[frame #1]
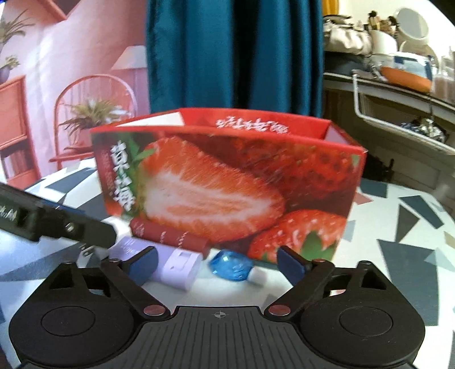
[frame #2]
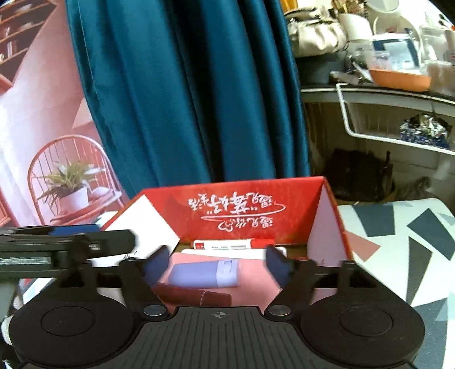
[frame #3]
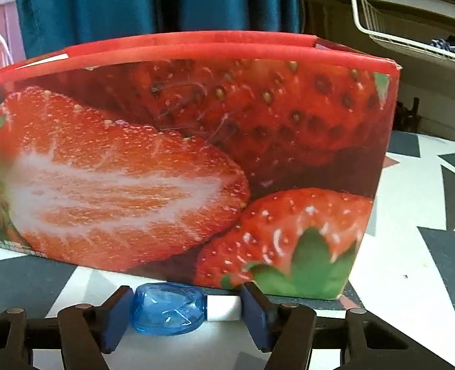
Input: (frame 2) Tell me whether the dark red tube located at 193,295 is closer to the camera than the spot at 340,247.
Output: Nope.
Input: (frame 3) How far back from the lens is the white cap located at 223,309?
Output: Roughly 5.4 inches.
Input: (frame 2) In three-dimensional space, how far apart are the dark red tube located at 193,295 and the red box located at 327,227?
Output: Roughly 6.5 inches.
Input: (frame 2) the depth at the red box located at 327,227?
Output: Roughly 8.6 inches.
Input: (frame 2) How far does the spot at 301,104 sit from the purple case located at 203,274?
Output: Roughly 15.4 inches.
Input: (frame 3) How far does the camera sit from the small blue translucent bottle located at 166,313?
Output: Roughly 5.0 inches.
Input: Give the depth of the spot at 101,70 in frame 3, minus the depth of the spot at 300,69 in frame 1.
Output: -12.2 inches.
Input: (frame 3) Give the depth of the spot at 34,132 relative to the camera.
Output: Roughly 5.3 inches.
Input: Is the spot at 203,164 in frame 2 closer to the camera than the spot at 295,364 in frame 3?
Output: Nope.
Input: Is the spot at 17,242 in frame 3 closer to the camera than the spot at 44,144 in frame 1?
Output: Yep.
